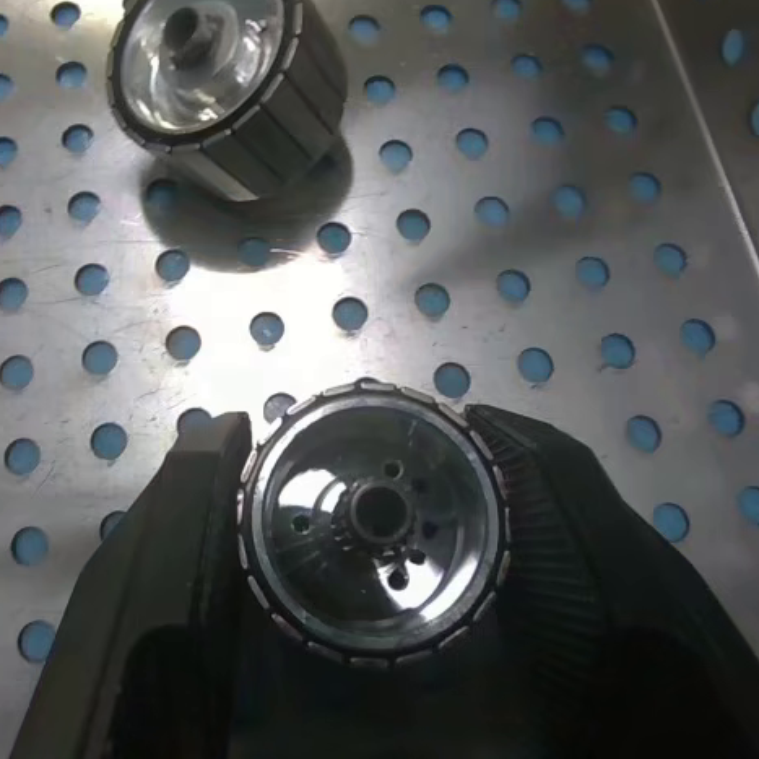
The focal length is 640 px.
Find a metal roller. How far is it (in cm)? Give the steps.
Location: (226, 67)
Edges: (109, 90), (345, 90)
Apparent size = 345 - 109 = 236 px
Physical size ≈ 4.1 cm
Distance from the camera = focal length · physical size / apparent size = 640 · 4.1 / 236 = 11.1 cm
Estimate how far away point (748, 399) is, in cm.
10.8
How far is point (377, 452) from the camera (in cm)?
9.5
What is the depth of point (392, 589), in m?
0.09
